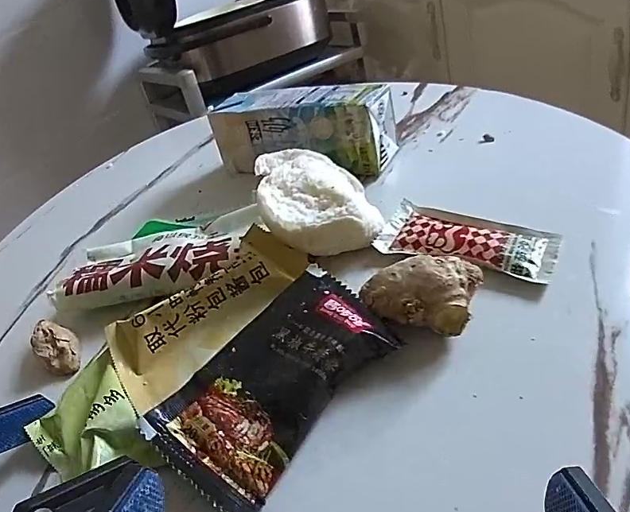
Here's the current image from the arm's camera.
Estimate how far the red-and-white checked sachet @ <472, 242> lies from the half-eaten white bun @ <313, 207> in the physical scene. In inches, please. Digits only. 2.9
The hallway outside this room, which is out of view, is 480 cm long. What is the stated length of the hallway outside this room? The hallway is stated to be 480 cm long.
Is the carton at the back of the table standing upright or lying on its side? The carton is lying on its side.
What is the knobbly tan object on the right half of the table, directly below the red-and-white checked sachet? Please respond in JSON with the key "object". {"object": "piece of ginger root"}
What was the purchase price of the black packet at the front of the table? Cannot be determined from the photo.
